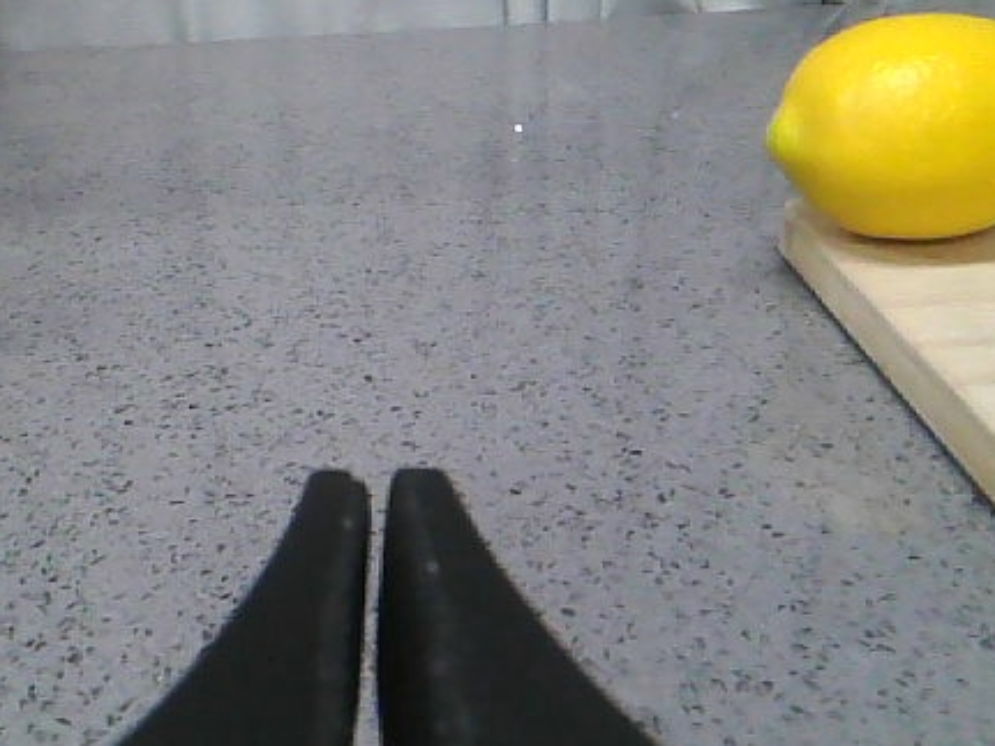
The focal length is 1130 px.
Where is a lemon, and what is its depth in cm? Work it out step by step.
Position in the image: (919, 123)
Edge pixels: (929, 15), (929, 239)
Size in pixels = 239 - 15 = 224 px
True size ~ 6.3 cm
Distance from the camera = focal length * true size / size in pixels = 1130 * 6.3 / 224 = 31.8 cm
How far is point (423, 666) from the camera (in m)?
0.079
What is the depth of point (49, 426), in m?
0.307
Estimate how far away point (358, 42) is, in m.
0.682
